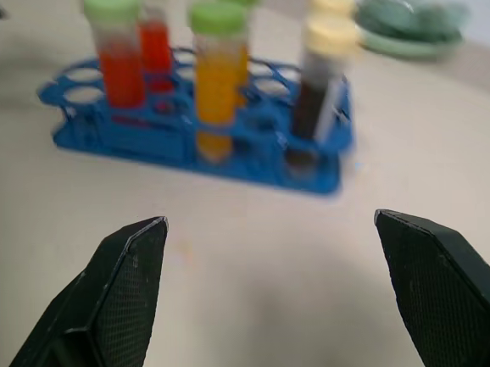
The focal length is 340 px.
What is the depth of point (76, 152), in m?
0.275
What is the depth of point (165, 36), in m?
0.277
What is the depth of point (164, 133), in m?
0.249
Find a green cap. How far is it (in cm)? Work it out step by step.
Pixel: (223, 19)
Endpoints: (189, 19), (245, 19)
Size in the image = 245 - 189 = 56 px
Physical size ≈ 3.4 cm
Depth = focal length * physical size / size in the image = 340 * 3.4 / 56 = 20.6 cm
